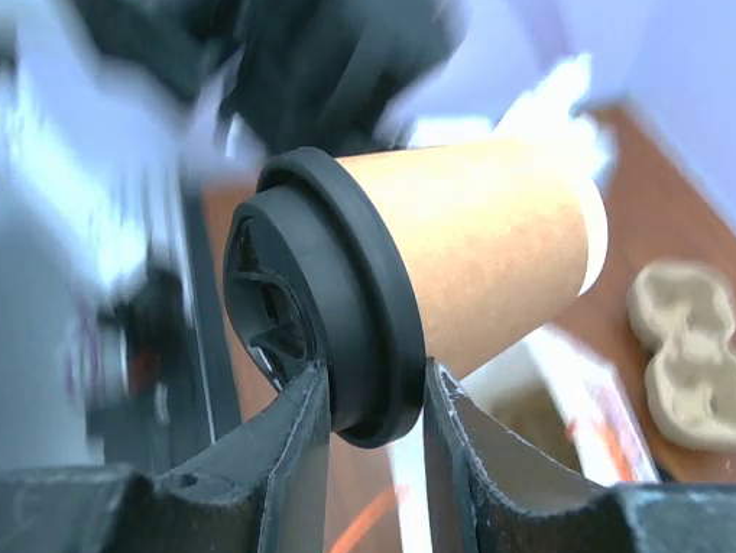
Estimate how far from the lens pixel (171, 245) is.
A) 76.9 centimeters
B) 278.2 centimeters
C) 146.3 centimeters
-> A
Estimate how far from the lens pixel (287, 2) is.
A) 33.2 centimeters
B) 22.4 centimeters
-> B
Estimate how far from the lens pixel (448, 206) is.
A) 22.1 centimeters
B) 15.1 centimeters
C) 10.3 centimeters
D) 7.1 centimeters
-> B
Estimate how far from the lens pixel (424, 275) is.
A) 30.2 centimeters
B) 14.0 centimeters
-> B
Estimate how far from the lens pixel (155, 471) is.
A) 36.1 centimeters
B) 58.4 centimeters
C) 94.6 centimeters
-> B
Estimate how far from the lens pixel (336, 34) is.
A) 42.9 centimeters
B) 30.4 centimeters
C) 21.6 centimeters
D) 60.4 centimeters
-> C
